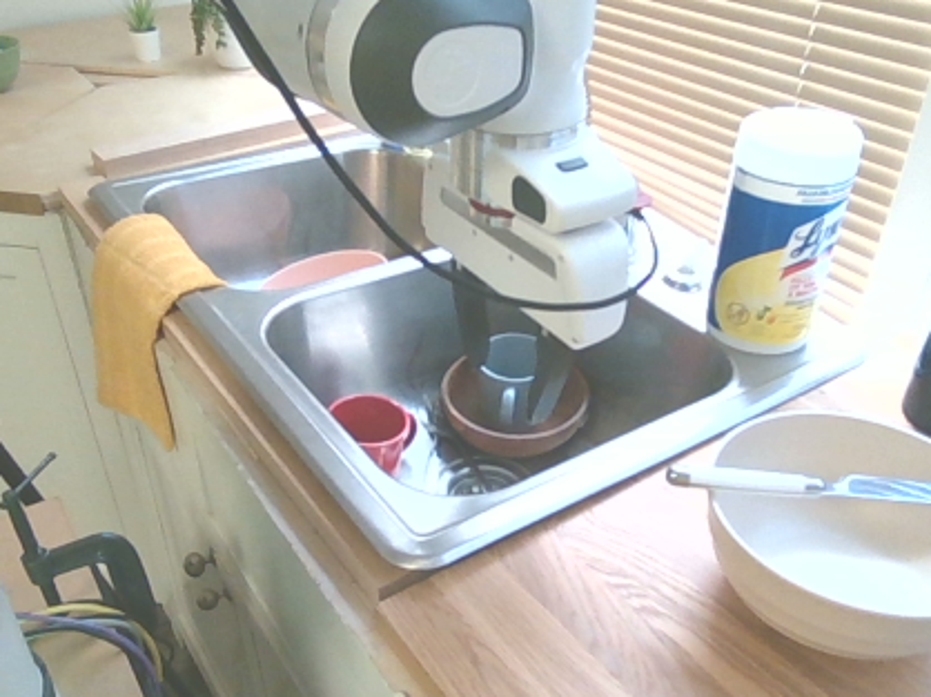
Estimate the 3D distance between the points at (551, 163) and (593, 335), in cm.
10.8
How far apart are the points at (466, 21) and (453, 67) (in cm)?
2.3
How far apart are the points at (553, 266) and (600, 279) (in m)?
0.036
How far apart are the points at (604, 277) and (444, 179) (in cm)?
16.4
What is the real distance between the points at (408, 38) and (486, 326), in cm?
29.6
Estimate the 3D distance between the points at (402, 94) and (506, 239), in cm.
16.8
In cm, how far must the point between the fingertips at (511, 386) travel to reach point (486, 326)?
5.2
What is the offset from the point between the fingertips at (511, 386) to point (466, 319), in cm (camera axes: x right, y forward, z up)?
-3.5, 0.2, 5.3
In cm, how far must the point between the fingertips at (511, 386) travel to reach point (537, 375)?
6.5
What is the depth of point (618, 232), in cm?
53.2
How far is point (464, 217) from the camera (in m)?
0.626
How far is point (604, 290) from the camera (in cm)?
53.7
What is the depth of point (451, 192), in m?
0.636
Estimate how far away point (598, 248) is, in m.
0.525
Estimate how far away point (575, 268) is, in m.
0.522
